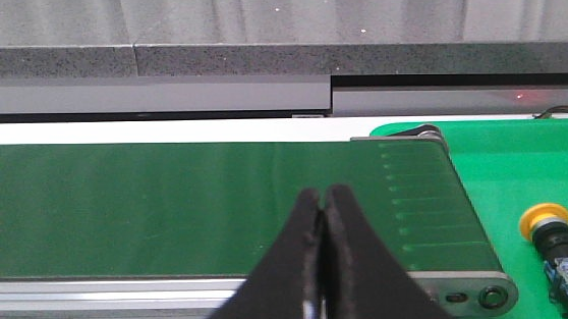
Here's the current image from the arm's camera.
Making a two-panel strip of the button at (567, 249) and the green belt at (204, 202) arranged as they are in the photo, which panel goes on the right, the button at (567, 249) or the green belt at (204, 202)?
The button
From the viewpoint of someone looking back toward the camera, is the button at (567, 249) left of the green belt at (204, 202)?
Yes
